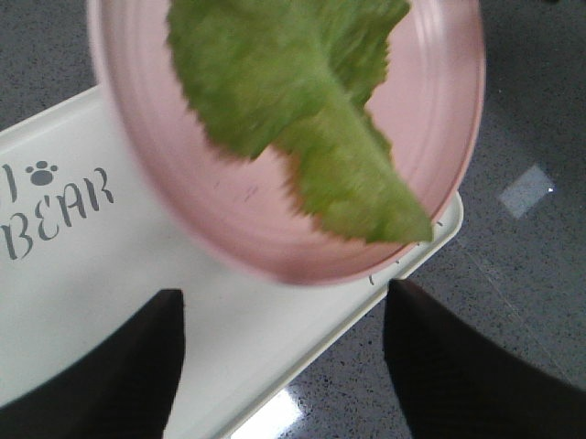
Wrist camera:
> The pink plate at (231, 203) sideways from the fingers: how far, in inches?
0.8 in left
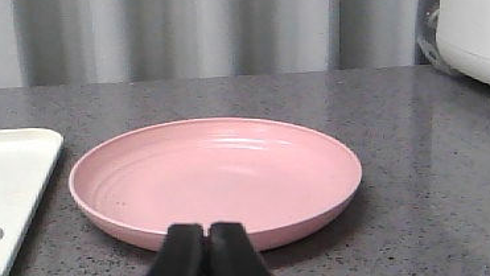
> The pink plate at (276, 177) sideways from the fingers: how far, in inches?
2.1 in right
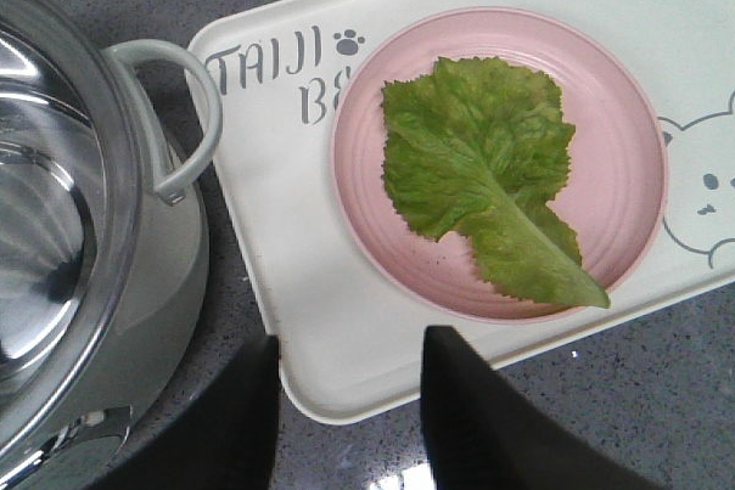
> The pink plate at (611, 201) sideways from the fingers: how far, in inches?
6.5 in right
